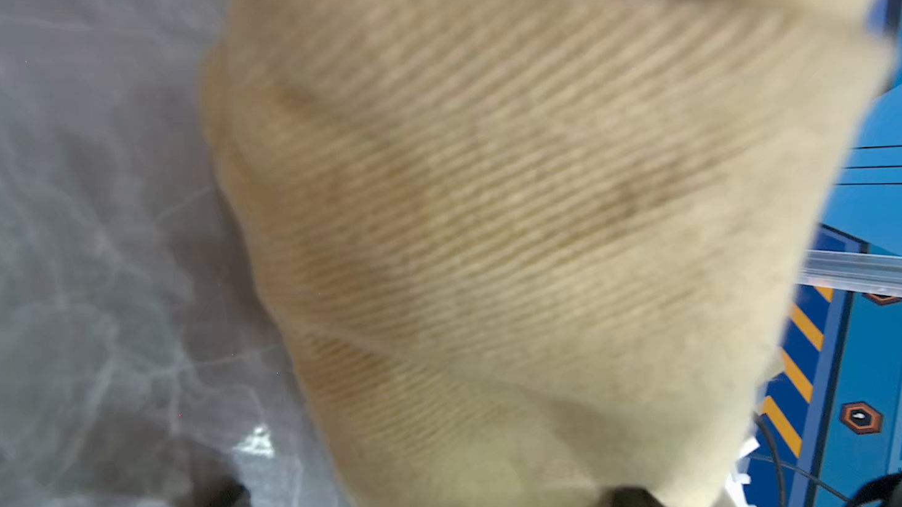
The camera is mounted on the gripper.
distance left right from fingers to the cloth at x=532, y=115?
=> right 1.1 centimetres
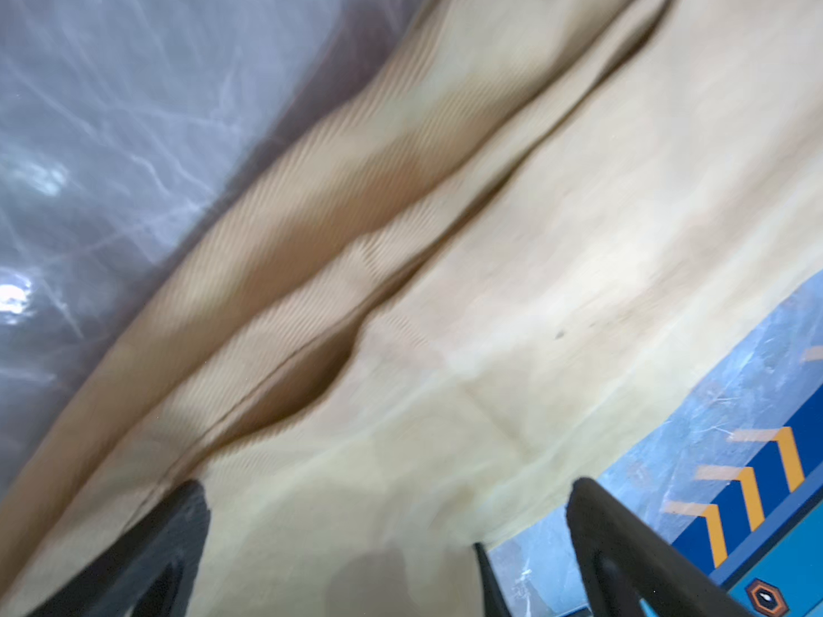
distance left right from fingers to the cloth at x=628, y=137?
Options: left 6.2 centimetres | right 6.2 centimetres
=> right 6.2 centimetres
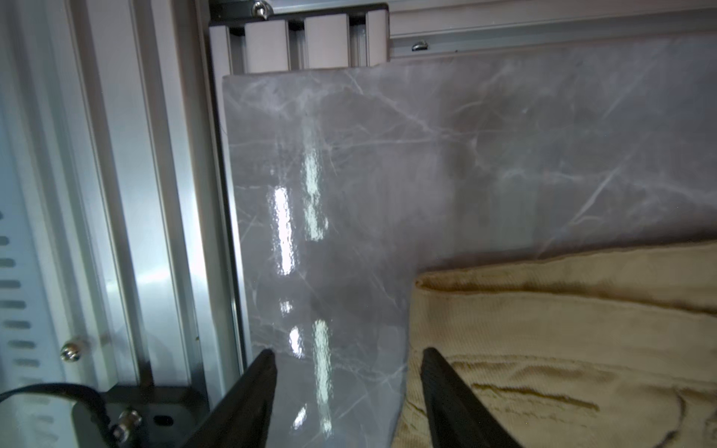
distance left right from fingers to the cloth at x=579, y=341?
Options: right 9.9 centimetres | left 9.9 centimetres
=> right 9.9 centimetres
